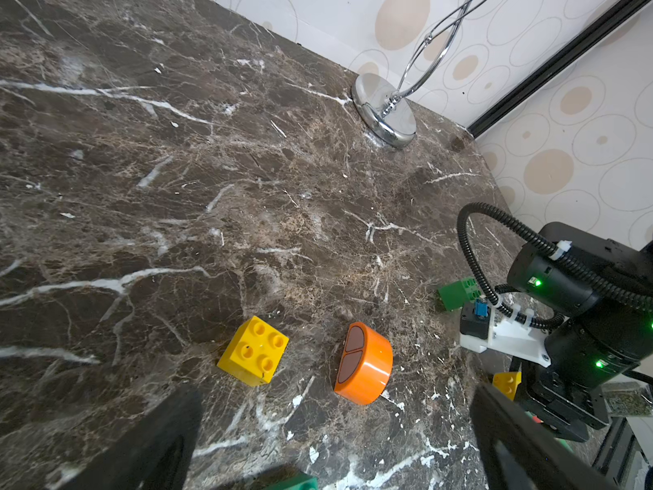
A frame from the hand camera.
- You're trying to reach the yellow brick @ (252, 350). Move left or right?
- left
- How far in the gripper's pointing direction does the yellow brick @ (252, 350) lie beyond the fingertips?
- 7.2 centimeters
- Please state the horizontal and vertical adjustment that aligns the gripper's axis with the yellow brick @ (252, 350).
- 5.4 centimeters left and 5.3 centimeters down
